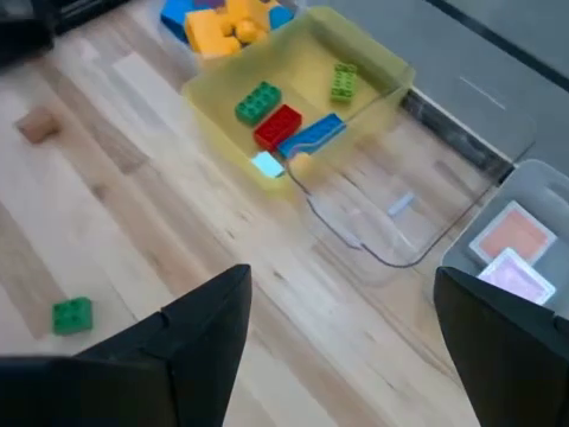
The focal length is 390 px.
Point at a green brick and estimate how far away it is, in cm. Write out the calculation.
Location: (72, 312)
Edges: (67, 300), (75, 332)
Span in pixels = sqrt((75 - 67)^2 + (332 - 300)^2) = 33 px
True span: about 3.5 cm
Distance from the camera = focal length * true span / span in pixels = 390 * 3.5 / 33 = 41.4 cm
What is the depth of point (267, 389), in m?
0.394
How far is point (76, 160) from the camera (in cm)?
50.3
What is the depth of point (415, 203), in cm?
49.5
